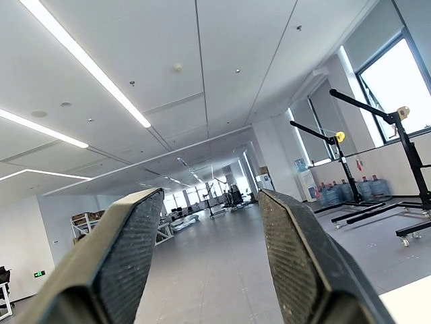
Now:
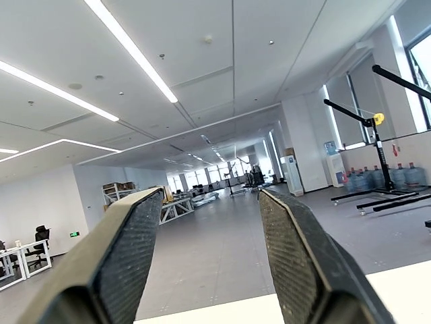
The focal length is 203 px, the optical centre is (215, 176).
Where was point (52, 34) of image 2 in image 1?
[14, 63]
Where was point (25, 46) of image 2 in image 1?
out of view
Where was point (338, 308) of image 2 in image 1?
on the gripper
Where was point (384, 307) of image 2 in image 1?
on the gripper
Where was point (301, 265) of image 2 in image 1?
on the gripper
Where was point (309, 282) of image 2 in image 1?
on the gripper
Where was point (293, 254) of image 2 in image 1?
on the gripper
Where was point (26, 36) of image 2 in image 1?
out of view
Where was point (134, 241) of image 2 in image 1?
on the gripper
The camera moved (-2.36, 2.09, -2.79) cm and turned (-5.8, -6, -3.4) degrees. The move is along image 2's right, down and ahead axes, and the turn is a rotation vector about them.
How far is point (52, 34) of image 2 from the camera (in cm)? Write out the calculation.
In image 1: (14, 63)
Lens distortion: small
With the camera's turn undone = (14, 63) rotated by (5.8, 6, 3.4) degrees = (49, 35)
Shift in x = 49 − 52 = -3 px, too small to triangulate
Depth by eye ≈ 177.5 cm
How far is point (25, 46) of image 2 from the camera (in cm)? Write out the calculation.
In image 1: out of view, so can't triangulate
Depth by eye ≈ 179.8 cm
